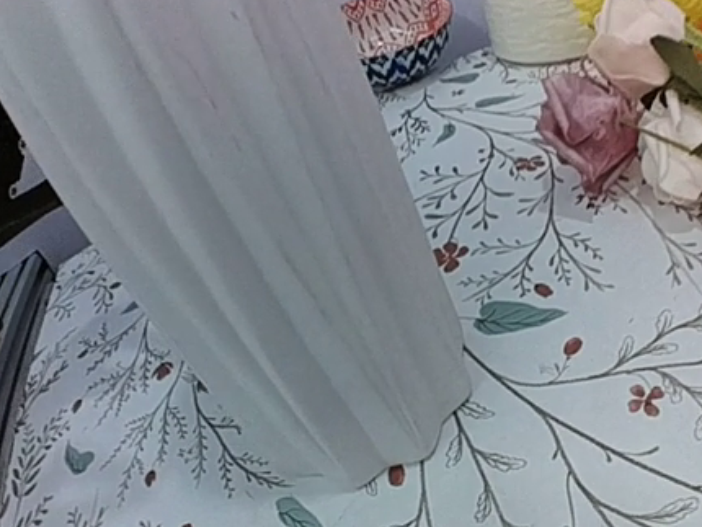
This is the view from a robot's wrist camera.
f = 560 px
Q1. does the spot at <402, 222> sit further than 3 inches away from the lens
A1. yes

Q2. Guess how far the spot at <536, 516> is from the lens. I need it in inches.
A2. 5.3

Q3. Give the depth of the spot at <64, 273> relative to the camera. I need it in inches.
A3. 15.8

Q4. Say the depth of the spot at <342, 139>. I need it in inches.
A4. 4.6

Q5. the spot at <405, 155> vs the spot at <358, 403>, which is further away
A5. spot at <405, 155>

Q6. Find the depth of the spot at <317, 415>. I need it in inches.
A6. 5.6

